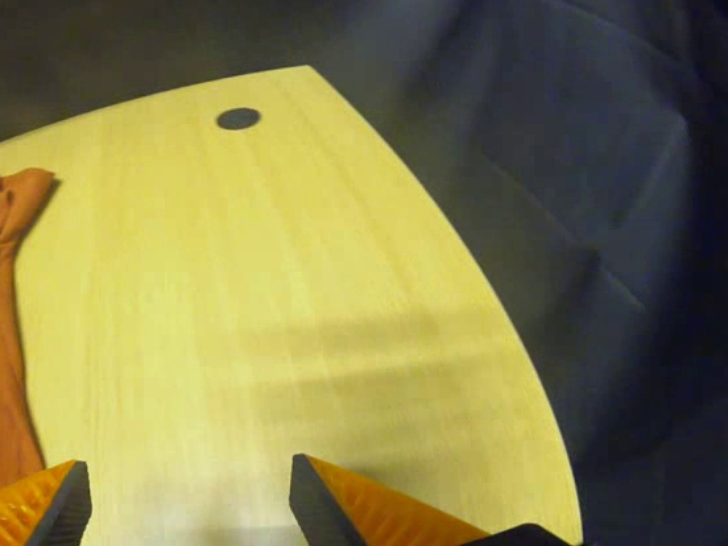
Question: Could you estimate how far pixel (263, 25) is from the camera?
Answer: 49.6cm.

Question: From this vantage point, how far off is pixel (147, 13)?
Answer: 39.9cm.

Question: How far is pixel (401, 82) from me, looking through this camera?
Answer: 66.3cm.

Question: Depth-wise, which is further back, pixel (289, 0) or pixel (300, 260)?
Answer: Pixel (289, 0).

Question: Need depth of pixel (359, 235) from the camera.
Answer: 36.1cm.

Question: What's the distance from my viewpoint to pixel (267, 511)?
Answer: 21.0cm.

